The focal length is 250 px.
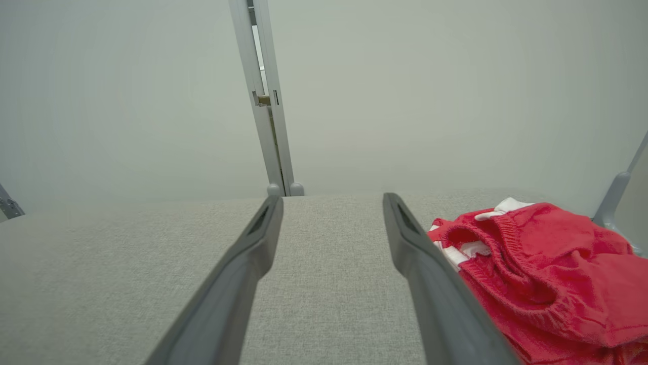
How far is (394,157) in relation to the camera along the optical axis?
2.247 ft

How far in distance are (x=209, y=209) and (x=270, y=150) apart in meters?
0.320

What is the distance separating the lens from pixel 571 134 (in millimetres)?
620

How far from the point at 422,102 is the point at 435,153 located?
146 millimetres

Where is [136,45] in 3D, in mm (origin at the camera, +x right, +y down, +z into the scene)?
(-450, -328, 583)

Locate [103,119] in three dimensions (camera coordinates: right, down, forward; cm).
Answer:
(-62.0, -17.4, 68.3)

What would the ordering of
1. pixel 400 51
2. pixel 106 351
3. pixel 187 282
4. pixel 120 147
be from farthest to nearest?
pixel 120 147 → pixel 400 51 → pixel 187 282 → pixel 106 351

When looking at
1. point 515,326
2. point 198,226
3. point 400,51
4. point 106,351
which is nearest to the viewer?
point 515,326

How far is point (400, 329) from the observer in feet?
0.706

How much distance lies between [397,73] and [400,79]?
0.66 inches

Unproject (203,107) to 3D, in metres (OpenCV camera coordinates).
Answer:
(-0.313, -0.194, 0.649)

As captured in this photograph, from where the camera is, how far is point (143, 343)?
0.708ft

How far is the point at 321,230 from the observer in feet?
1.106

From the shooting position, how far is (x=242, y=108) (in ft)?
2.122

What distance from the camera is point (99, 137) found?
711 mm

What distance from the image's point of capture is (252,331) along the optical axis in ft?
0.724

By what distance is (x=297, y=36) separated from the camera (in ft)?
1.840

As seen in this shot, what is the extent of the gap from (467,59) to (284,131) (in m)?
0.468

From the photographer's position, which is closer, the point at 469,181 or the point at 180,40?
the point at 180,40

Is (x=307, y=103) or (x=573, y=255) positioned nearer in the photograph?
(x=573, y=255)

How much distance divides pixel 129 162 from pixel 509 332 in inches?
36.88

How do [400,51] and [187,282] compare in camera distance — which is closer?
[187,282]

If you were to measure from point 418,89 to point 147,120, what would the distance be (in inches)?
28.30
